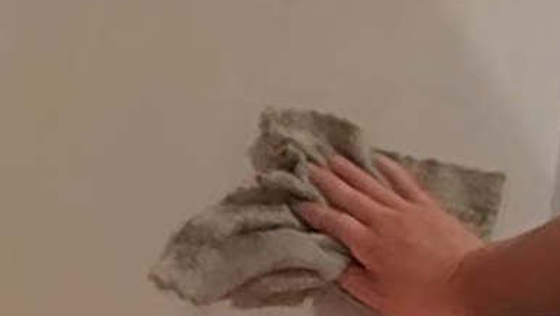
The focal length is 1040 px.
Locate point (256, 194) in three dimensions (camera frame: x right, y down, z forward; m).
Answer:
(-0.017, 0.026, 0.736)

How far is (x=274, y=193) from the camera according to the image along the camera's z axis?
73.9cm

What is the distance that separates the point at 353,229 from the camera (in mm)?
724

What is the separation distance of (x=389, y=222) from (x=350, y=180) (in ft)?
0.161

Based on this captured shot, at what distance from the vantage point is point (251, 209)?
29.01 inches

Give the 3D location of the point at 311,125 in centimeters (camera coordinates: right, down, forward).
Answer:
(2.3, -2.4, 76.7)

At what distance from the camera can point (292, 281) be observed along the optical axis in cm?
70.2

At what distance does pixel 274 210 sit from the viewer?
2.405 ft

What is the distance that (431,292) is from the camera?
686 millimetres

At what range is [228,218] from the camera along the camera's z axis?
2.413ft

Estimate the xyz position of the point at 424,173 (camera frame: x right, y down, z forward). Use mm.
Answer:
(105, 11, 759)

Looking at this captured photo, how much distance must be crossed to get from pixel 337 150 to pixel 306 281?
0.109 metres

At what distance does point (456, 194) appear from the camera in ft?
2.475

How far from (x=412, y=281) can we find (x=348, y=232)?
6.0 cm

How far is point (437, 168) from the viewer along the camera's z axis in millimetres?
762

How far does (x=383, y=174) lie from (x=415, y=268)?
82mm
